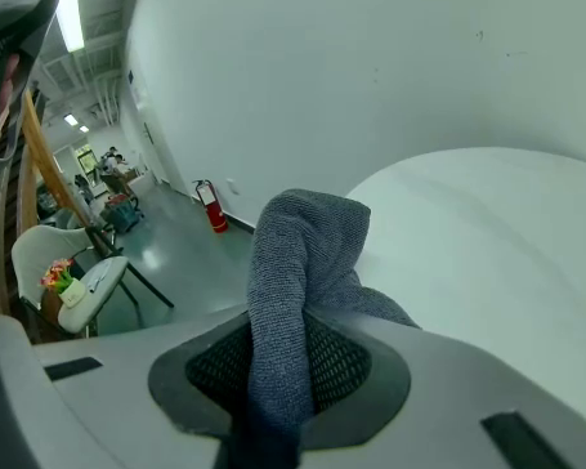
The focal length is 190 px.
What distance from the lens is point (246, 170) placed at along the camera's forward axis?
1.010m

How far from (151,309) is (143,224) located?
1486mm

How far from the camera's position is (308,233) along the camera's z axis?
11.0 cm

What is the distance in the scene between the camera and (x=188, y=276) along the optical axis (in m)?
1.261

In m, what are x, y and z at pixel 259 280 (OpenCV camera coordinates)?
(-0.017, 0.023, 0.098)

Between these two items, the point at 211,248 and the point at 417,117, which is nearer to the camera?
the point at 417,117

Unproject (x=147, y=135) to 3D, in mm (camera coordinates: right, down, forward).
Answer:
(-2149, -1403, 2201)

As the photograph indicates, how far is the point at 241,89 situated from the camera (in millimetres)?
663

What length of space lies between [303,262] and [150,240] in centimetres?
220.0

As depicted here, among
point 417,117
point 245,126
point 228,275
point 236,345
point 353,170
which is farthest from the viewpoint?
point 228,275

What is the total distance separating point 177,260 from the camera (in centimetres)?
141.6

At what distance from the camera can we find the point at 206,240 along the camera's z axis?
1.559 metres

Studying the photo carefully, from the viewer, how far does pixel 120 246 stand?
1740 millimetres

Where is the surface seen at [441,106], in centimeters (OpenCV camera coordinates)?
(33.3, -27.1, 31.4)

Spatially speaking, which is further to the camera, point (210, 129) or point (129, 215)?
point (129, 215)

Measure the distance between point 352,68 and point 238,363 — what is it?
597 mm

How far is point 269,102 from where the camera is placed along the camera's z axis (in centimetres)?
62.1

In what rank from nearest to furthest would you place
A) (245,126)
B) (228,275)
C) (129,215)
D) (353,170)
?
(353,170)
(245,126)
(228,275)
(129,215)

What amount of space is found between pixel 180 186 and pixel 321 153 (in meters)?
2.278

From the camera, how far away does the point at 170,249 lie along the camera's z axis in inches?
61.01

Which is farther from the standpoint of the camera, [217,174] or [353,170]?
[217,174]

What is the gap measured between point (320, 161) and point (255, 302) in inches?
25.10

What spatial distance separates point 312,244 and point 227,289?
114.8 cm
